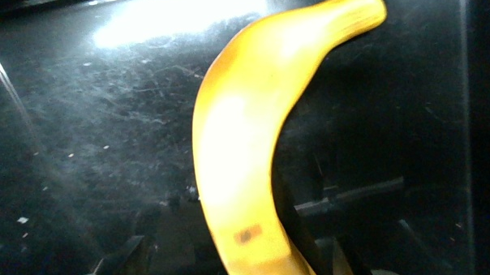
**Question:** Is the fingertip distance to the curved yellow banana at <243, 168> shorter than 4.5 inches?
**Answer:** yes

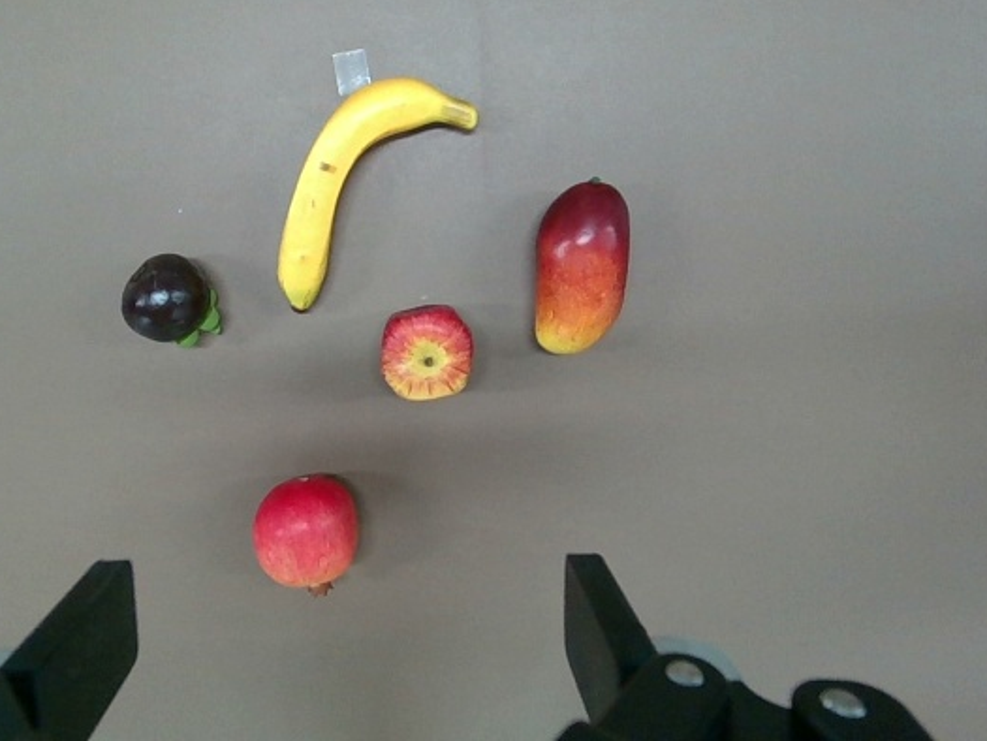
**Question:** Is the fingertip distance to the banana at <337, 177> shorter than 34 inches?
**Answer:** yes

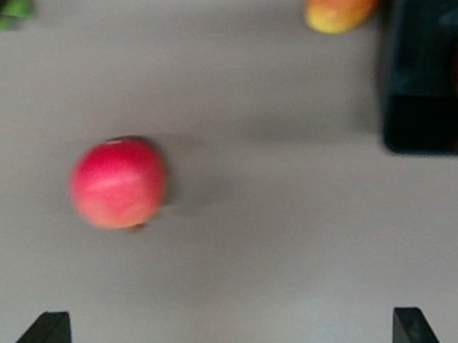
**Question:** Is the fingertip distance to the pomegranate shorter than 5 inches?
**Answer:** no

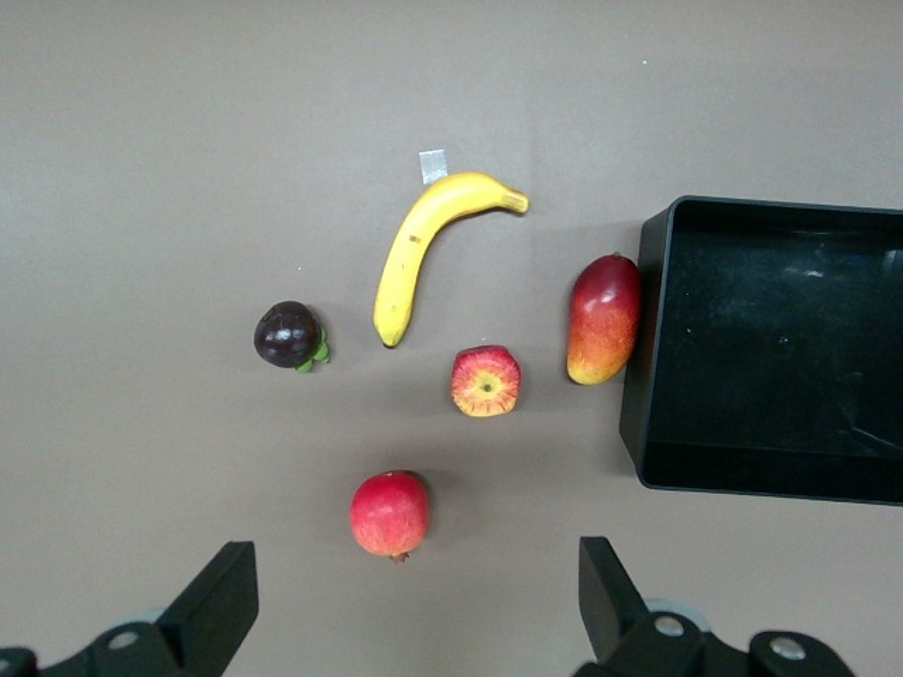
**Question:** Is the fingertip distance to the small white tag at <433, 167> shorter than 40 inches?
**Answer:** yes

